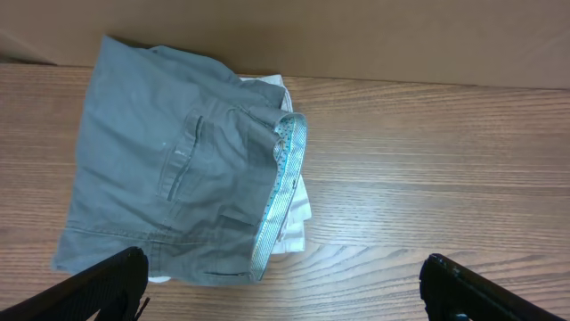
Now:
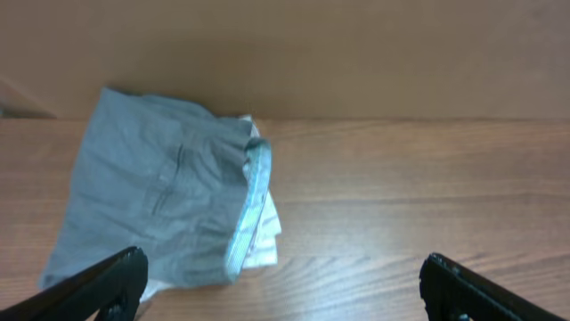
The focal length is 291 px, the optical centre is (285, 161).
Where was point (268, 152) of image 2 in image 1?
[303, 129]
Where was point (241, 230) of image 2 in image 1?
[269, 219]
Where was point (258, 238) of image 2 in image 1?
[286, 224]
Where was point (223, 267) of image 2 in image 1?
[249, 270]
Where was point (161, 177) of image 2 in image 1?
[177, 152]
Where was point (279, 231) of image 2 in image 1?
[309, 216]
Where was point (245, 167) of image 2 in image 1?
[275, 147]
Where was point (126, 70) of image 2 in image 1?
[130, 15]
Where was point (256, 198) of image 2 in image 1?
[286, 182]
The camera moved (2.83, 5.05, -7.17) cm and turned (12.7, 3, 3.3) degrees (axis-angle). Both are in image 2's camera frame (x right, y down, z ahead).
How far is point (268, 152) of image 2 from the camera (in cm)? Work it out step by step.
Same point in image 1: (303, 129)
Lens distortion: small
Corrected for the turn = (303, 129) rotated by (-12.7, -3, -3.3) degrees = (288, 193)
Disparity in y = 193 − 152 = 41 px
Pixels from centre = 193 − 161 = 32 px
Depth = (focal length × move down − pixels from centre × move ahead) / disparity = (291 × 5.05 − 32 × (-7.17)) / 41 = (1469.55 − (-229.44)) / 41 = 1698.99 / 41 = 41.4 cm
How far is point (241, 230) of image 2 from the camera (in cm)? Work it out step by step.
Same point in image 1: (269, 219)
Lens distortion: small
Corrected for the turn = (269, 219) rotated by (-12.7, -3, -3.3) degrees = (257, 292)
Disparity in y = 292 − 230 = 62 px
Pixels from centre = 292 − 161 = 131 px
Depth = (focal length × move down − pixels from centre × move ahead) / disparity = (291 × 5.05 − 131 × (-7.17)) / 62 = (1469.55 − (-939.27)) / 62 = 2408.82 / 62 = 38.9 cm
